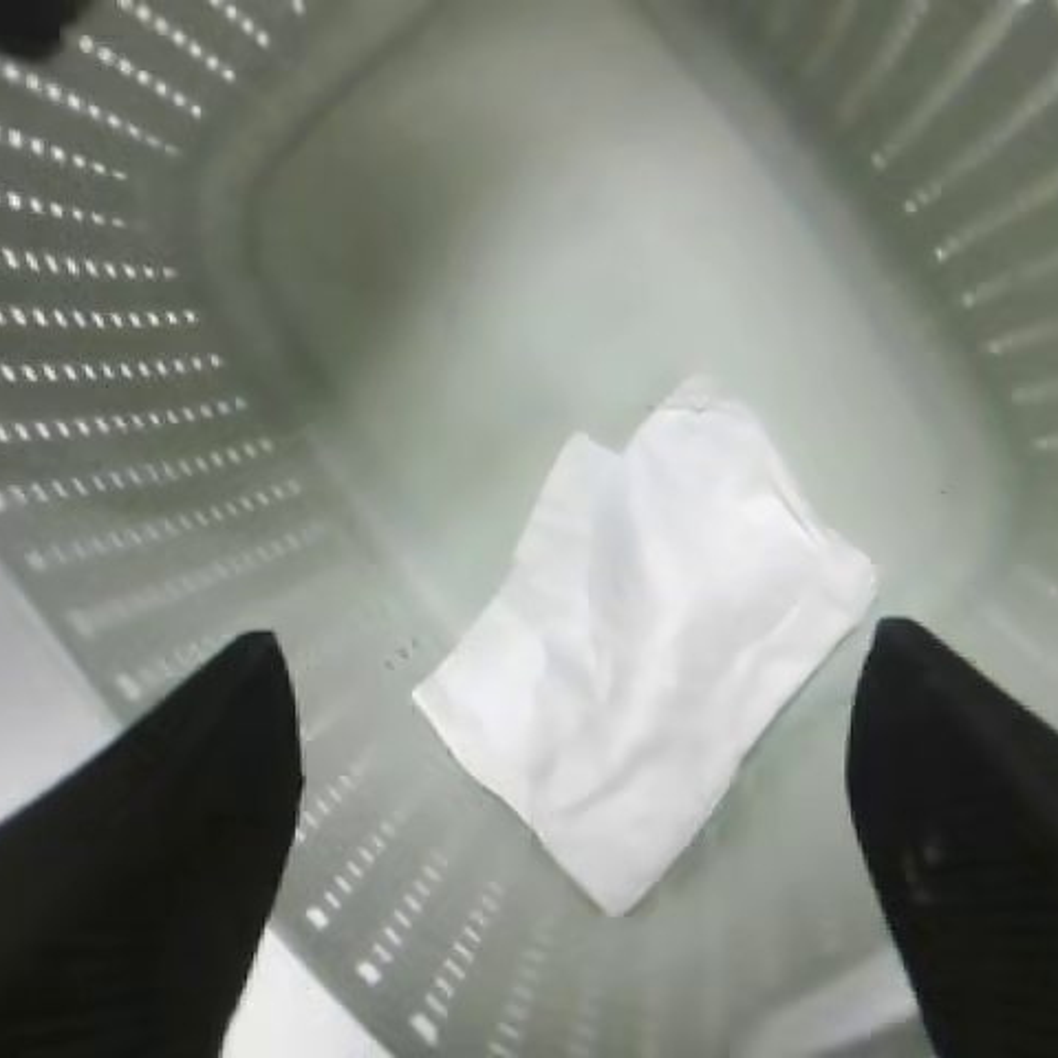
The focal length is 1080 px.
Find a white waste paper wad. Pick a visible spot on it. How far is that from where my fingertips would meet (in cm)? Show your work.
Where the fingertips would meet: pixel (582, 715), depth: about 12.1 cm
White waste paper wad: pixel (679, 594), depth: about 28.3 cm
Forward = object depth - fingertip depth = 28.3 - 12.1 = 16.2 cm
Right of the fingertips: about 2.4 cm
Down from the fingertips: about 0.2 cm
Distance = sqrt(forward^2 + right^2 + down^2) = sqrt(16.2^2 + 2.4^2 + 0.2^2) = 16.4 cm
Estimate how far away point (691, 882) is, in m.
0.271
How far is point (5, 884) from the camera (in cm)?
7.3
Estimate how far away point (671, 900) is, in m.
0.271
